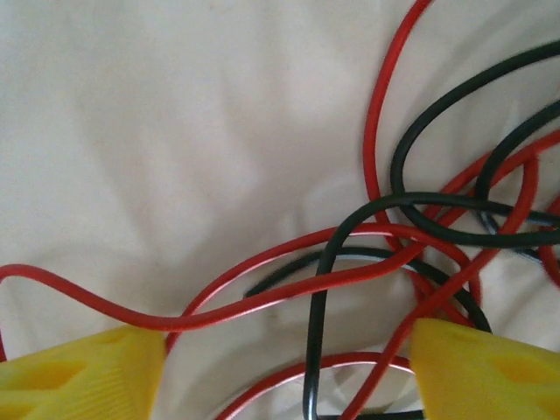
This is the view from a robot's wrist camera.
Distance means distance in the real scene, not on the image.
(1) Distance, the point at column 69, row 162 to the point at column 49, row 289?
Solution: The estimated distance from the point at column 49, row 289 to the point at column 69, row 162 is 39 millimetres.
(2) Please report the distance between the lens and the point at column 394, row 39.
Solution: The point at column 394, row 39 is at a depth of 85 millimetres.
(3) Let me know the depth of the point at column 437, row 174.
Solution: The image puts the point at column 437, row 174 at a depth of 91 millimetres.
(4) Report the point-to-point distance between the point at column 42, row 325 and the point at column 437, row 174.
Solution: A string stretched from the point at column 42, row 325 to the point at column 437, row 174 would measure 123 millimetres.
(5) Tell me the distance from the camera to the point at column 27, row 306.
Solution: From the lens, the point at column 27, row 306 is about 103 millimetres away.
